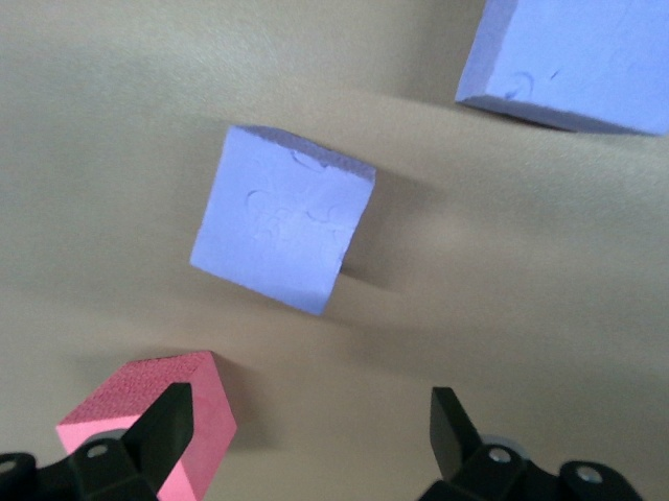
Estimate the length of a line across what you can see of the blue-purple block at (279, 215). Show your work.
True size ≈ 5.8 cm
Edge pixels: (212, 188), (349, 243)
Size in the image = √((349 - 212)² + (243 - 188)²) = 148 px
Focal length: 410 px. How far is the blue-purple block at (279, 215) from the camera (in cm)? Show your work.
Depth = focal length · true size / size in the image = 410 · 5.8 / 148 = 16.1 cm
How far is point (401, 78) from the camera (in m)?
0.191
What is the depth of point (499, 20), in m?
0.144
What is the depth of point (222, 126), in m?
0.207
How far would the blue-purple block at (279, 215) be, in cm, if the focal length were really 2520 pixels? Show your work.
Depth = focal length · true size / size in the image = 2520 · 5.8 / 148 = 98.8 cm
